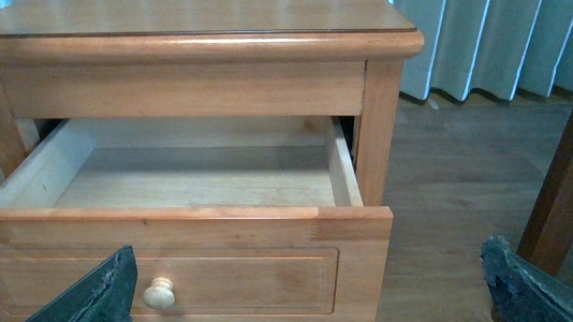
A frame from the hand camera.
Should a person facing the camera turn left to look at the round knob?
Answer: No
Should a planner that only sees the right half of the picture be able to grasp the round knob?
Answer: No
